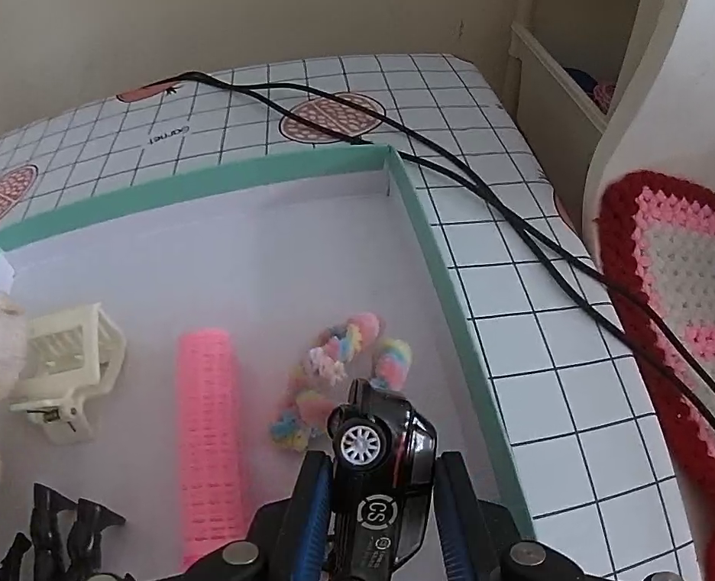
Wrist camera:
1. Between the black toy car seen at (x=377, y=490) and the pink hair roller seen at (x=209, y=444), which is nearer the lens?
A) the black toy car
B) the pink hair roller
A)
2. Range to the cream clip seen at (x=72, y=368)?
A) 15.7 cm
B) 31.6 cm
A)
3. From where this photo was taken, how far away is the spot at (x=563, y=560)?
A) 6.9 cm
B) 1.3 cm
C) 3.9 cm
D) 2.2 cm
A)
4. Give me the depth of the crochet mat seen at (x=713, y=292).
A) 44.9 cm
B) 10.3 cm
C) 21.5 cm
C)
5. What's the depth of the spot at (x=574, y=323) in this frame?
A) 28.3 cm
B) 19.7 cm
B)
